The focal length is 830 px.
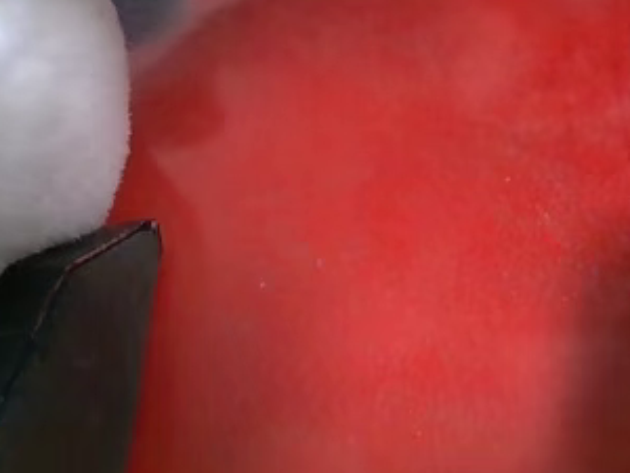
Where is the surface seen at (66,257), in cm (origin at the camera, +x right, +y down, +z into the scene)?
(-2.3, 0.2, 7.8)

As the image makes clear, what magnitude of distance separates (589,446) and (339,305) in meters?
0.033

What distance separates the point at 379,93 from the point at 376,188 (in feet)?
0.045

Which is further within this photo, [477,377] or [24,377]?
[477,377]

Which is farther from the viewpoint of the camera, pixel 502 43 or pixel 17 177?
pixel 502 43

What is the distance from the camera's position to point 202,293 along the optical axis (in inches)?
4.08

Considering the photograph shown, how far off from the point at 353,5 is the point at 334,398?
5.4cm

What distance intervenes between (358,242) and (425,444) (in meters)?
0.026

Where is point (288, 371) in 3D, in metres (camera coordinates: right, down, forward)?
(-0.003, 0.016, 0.101)

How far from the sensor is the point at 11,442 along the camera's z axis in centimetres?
6.5

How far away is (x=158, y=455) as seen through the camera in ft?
0.313

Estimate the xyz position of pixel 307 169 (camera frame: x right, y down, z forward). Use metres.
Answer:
(-0.001, -0.009, 0.111)

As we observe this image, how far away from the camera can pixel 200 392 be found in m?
0.099

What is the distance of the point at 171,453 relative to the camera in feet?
0.314

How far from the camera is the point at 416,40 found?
115 mm

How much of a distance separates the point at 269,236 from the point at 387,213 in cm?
1.6

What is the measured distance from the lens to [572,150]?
0.112 metres

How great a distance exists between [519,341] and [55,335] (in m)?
0.056

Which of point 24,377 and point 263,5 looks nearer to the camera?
point 24,377

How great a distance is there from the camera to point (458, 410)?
9.9cm

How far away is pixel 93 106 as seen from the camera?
83 mm
